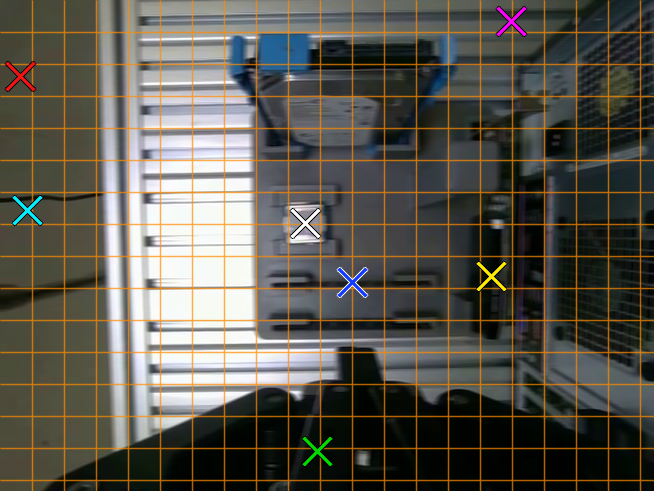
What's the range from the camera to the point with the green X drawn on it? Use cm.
7.9 cm

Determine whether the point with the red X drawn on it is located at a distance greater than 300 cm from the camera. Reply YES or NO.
NO

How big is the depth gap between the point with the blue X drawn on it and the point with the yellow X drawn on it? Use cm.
6.7 cm

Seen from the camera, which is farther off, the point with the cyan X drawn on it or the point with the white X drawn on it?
the point with the cyan X drawn on it

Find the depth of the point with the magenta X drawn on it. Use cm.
36.0 cm

